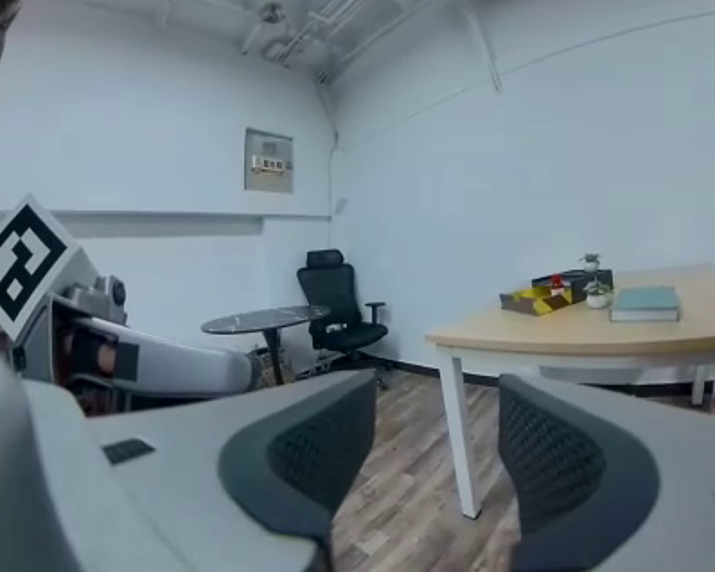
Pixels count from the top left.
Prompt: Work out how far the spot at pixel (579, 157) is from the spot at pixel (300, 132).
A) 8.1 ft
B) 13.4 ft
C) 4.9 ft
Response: A

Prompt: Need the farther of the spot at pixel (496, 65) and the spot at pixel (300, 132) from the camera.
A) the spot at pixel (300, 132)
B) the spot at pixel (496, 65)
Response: A

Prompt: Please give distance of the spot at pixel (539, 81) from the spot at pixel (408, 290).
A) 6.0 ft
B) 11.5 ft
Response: A

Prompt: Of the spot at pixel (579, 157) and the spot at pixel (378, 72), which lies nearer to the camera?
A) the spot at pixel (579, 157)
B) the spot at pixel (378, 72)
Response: A

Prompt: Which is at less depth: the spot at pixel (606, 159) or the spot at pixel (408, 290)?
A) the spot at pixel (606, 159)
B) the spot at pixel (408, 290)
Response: A

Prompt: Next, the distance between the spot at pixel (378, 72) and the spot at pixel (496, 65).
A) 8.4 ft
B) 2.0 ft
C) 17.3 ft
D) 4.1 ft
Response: D

